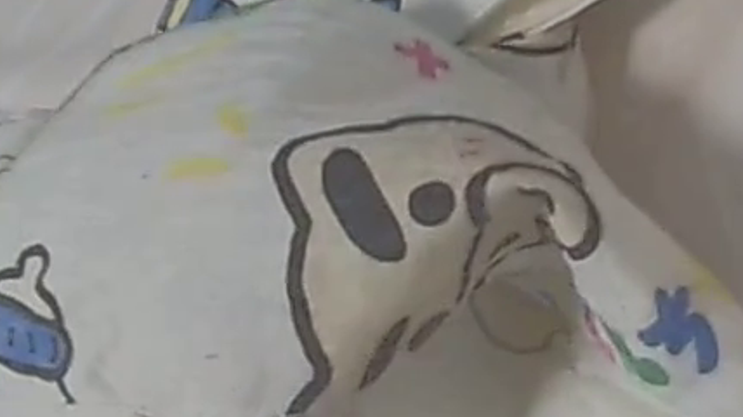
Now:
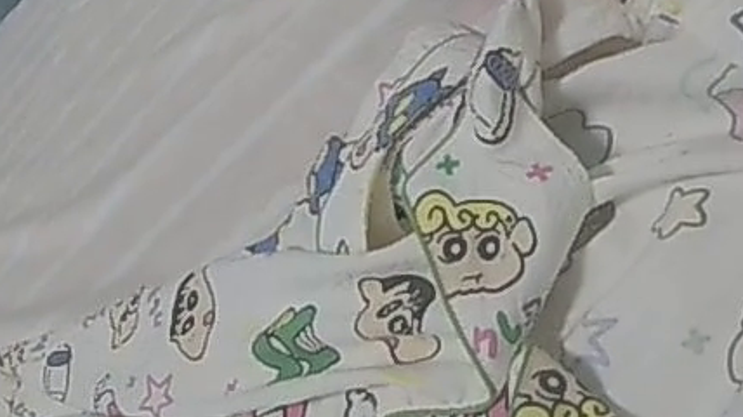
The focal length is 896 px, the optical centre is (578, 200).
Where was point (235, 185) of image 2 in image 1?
out of view
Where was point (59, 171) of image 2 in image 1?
out of view
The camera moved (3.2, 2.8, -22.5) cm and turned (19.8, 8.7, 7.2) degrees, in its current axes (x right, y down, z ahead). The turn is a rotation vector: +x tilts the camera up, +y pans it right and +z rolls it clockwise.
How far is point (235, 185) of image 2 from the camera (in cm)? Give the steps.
In image 1: out of view, so can't triangulate
Depth ≈ 50.3 cm
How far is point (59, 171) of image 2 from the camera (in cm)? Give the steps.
In image 1: out of view, so can't triangulate
Depth ≈ 73.7 cm
